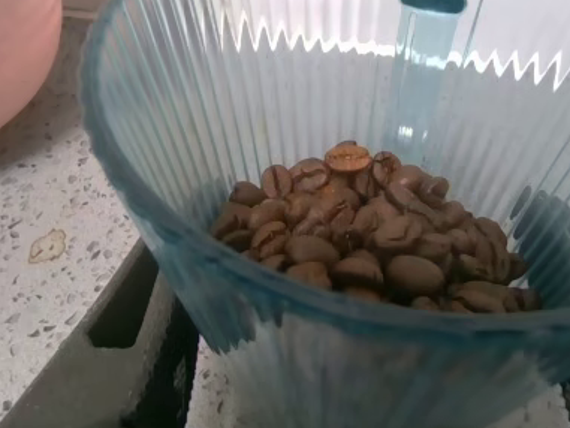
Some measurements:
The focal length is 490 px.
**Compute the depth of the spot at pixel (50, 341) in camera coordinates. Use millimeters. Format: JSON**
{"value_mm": 152}

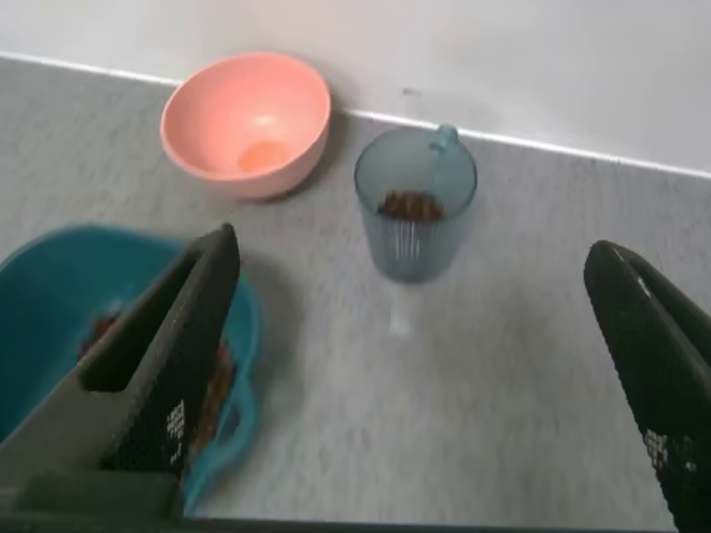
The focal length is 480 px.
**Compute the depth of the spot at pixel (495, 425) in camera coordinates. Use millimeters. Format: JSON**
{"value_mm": 352}

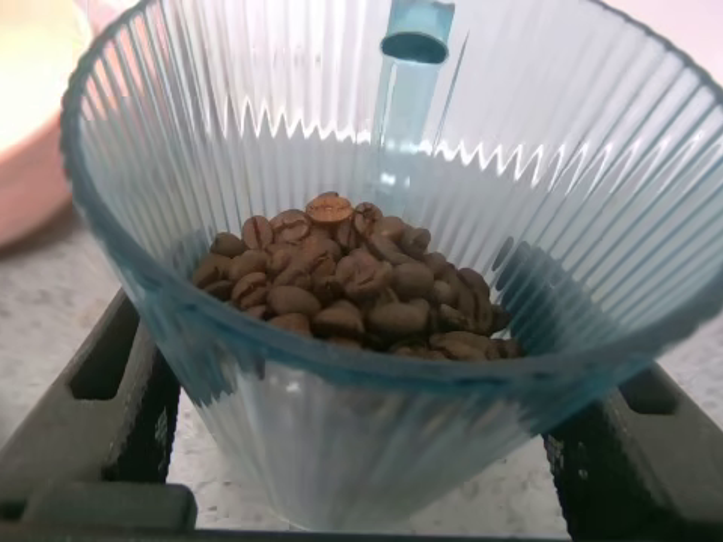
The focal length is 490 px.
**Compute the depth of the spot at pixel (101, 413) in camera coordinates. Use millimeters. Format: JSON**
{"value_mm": 72}

